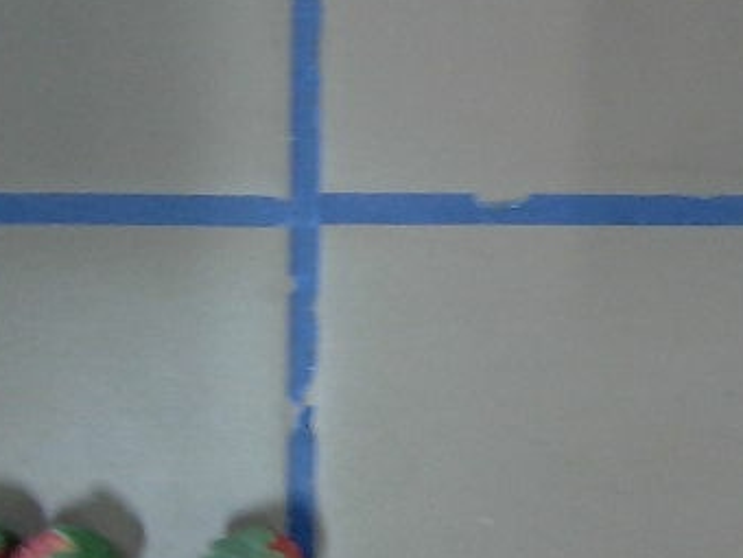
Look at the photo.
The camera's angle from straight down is 10 deg.
